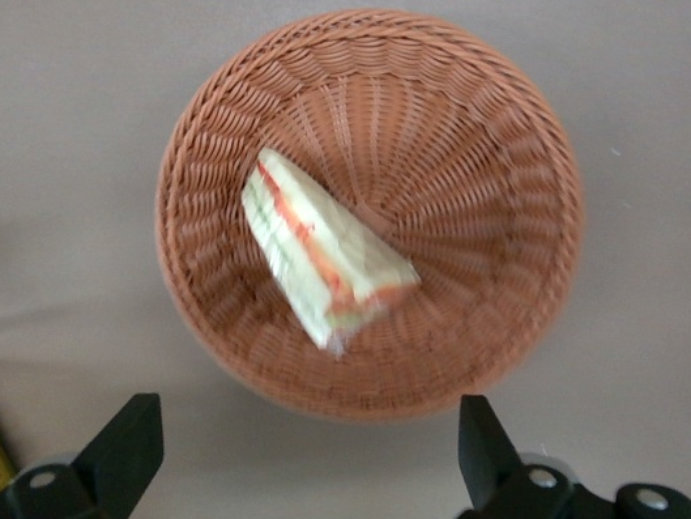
Check whether the width of the basket @ 405,115 is under 0.2 metres.
(A) No (B) Yes
A
